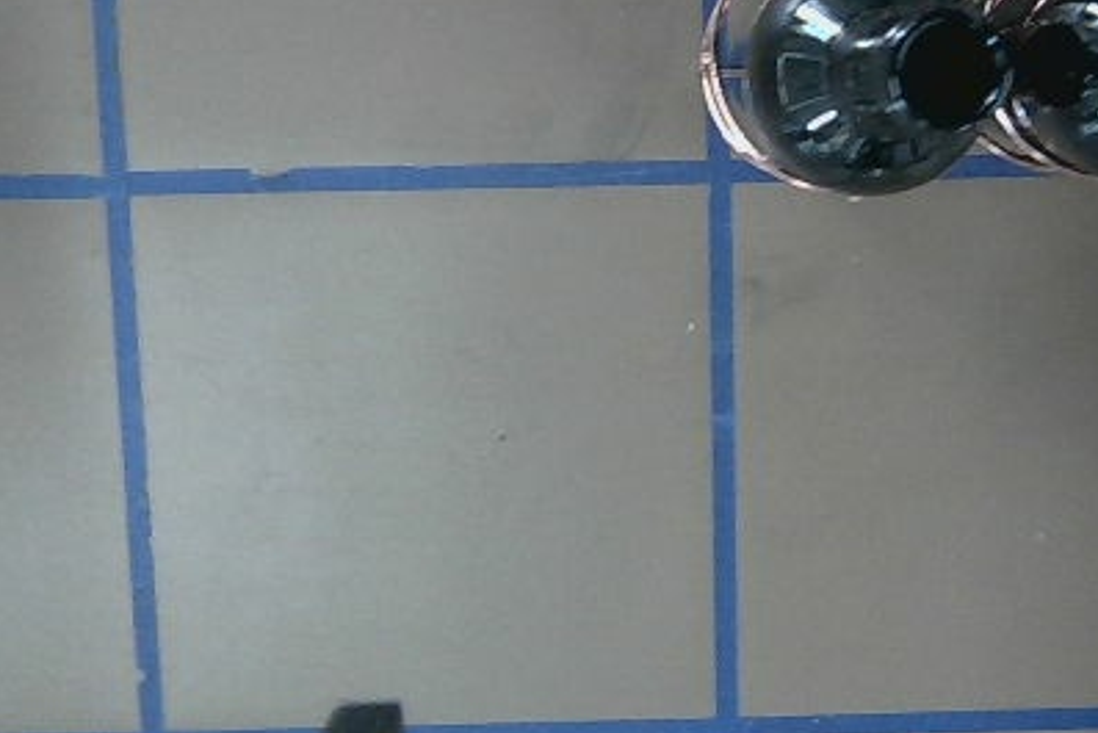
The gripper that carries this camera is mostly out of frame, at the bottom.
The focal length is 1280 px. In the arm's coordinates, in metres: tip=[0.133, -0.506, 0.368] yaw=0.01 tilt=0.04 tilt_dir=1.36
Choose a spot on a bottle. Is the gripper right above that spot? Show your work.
Bottle: at (880, 70)
Spot straight below the gripper: (718, 339)
Offset right in the image ≈ 0.030 m
Offset up in the image ≈ 0.090 m
Image right, in the arm's axes = (cos(yaw), sin(yaw)) = (cos(0.01), sin(0.01)) = (1.000, 0.010)
Image up, in the arm's axes = (-sin(yaw), cos(yaw)) = (-0.010, 1.000)
Move = offset right × image right + offset up × image up = 0.030 × (1.000, 0.010) + 0.090 × (-0.010, 1.000) = (0.029, 0.090) m
New position = tip + move = (0.133, -0.506) + (0.029, 0.090) = (0.162, -0.416) m
Distance to move = √(0.029² + 0.090²) = 0.095 m
Lined up (within 0.02 m)? 0.095 ≥ 0.02, so no
